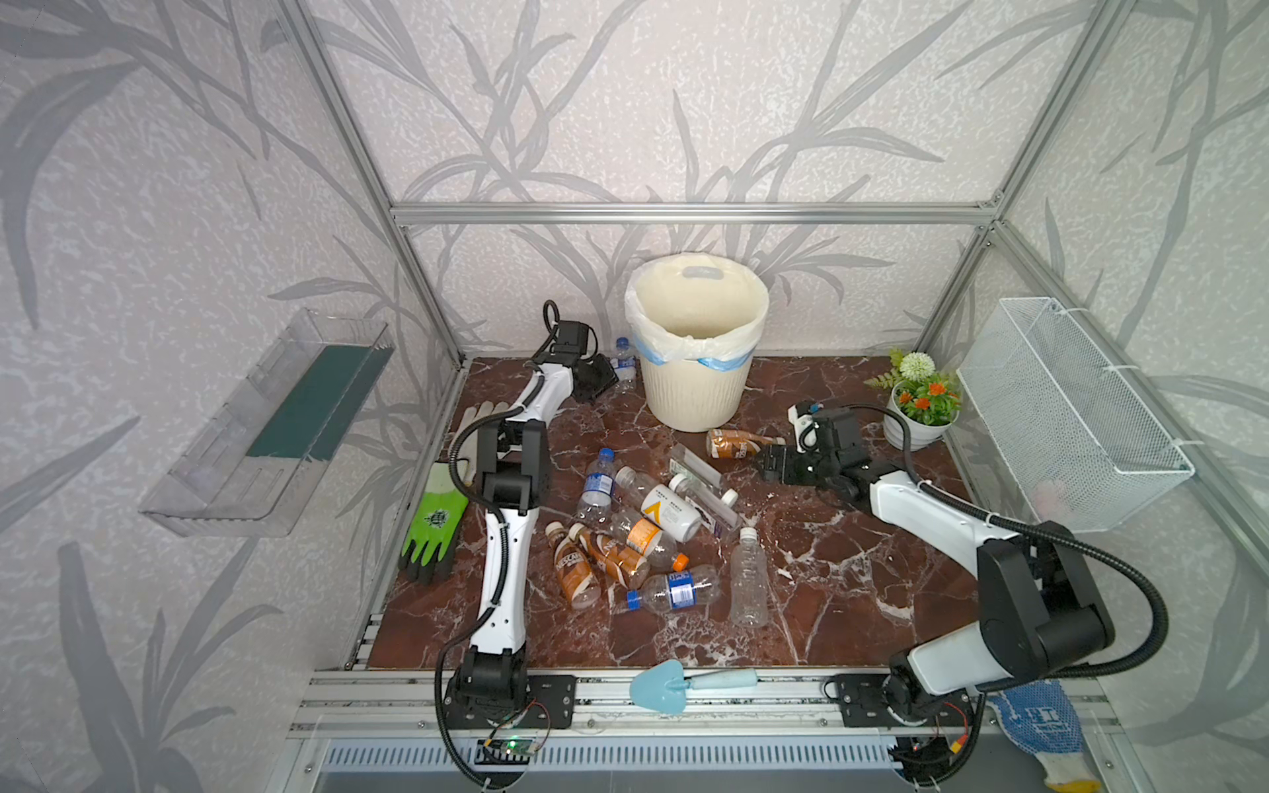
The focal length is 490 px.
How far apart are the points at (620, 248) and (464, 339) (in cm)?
49.4
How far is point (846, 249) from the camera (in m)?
1.071
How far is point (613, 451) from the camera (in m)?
1.039
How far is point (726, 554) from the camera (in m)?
0.907
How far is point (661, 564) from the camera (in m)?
0.860
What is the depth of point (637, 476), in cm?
98.0
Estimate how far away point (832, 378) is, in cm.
120.1
